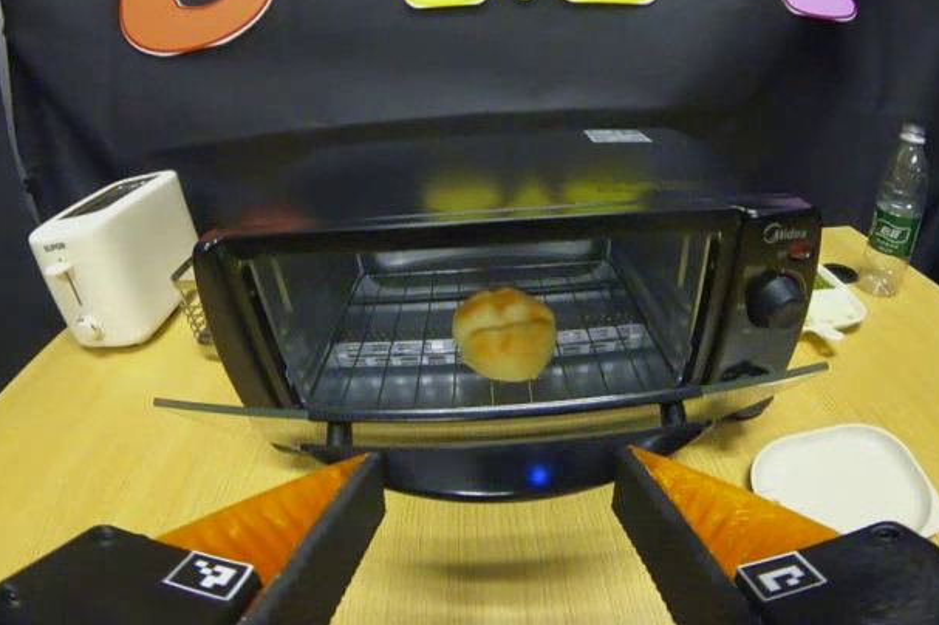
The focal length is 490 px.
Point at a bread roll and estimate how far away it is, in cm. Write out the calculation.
Pixel: (503, 321)
Opposite edges: (454, 334), (554, 334)
Apparent size = 554 - 454 = 100 px
Physical size: about 5.9 cm
Distance = focal length * physical size / apparent size = 490 * 5.9 / 100 = 28.9 cm
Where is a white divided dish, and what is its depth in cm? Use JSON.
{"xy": [840, 471], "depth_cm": 24.0}
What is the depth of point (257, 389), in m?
0.249
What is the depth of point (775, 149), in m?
0.635
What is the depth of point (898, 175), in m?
0.377
